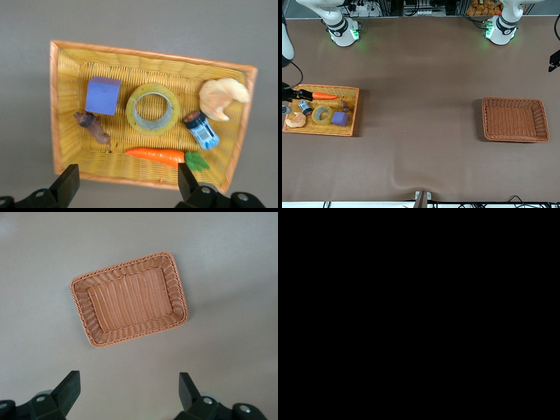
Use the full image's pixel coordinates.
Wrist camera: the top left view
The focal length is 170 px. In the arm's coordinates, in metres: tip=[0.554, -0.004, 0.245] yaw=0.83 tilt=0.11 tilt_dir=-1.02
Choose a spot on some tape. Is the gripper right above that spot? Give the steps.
Tape: at (152, 108)
Going straight down, the gripper lands at: (137, 107)
Offset right in the image ≈ 0.034 m
Offset up in the image ≈ -0.005 m
Image right, in the arm's axes = (cos(yaw), sin(yaw)) = (cos(0.83), sin(0.83)) = (0.675, 0.738)
Image up, in the arm's axes = (-sin(yaw), cos(yaw)) = (-0.738, 0.675)
Move = offset right × image right + offset up × image up = 0.034 × (0.675, 0.738) + (-0.005) × (-0.738, 0.675) = (0.027, 0.022) m
Goal = tip + move = (0.554, -0.004) + (0.027, 0.022) = (0.581, 0.018) m
Length of the move = √(0.027² + 0.022²) = 0.035 m
Lined up (within 0.02 m)? 0.035 ≥ 0.02, so no
